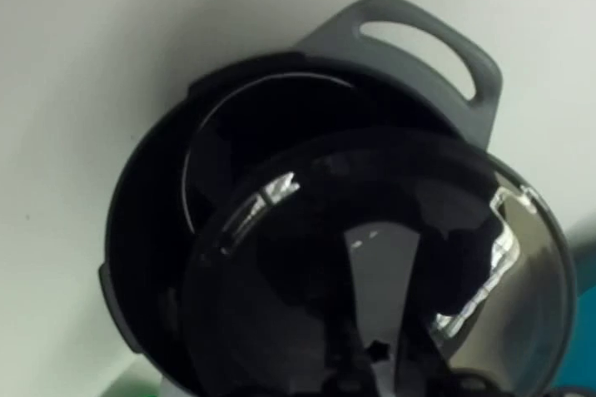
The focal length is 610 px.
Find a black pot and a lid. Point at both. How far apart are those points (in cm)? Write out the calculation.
Black pot: at (144, 319), depth ≈ 19.5 cm
Lid: at (380, 240), depth ≈ 16.4 cm
Gap across the image ≈ 7.3 cm
Depth gap = 19.5 − 16.4 = 3.1 cm
Distance = √(gap across the image² + depth gap²) = √(7.3² + 3.1²) = 7.9 cm
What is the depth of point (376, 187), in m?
0.161
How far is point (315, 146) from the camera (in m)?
0.158
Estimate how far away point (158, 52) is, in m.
0.228
